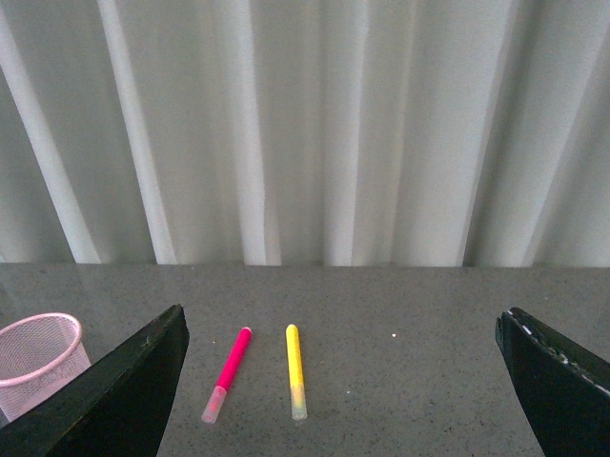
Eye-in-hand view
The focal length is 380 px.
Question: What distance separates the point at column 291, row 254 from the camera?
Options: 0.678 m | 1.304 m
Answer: 0.678 m

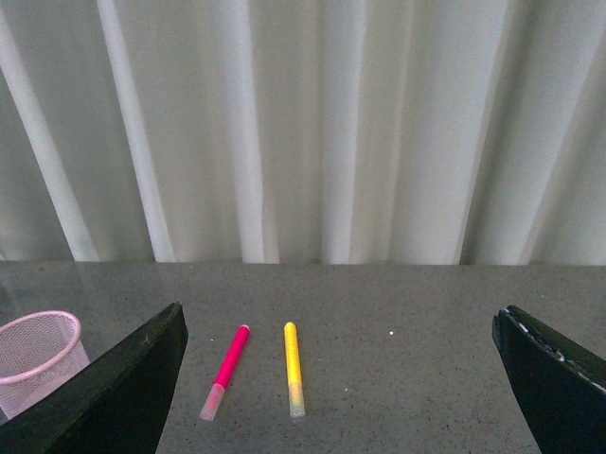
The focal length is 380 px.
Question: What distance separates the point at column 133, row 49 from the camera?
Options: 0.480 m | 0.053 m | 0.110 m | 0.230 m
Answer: 0.480 m

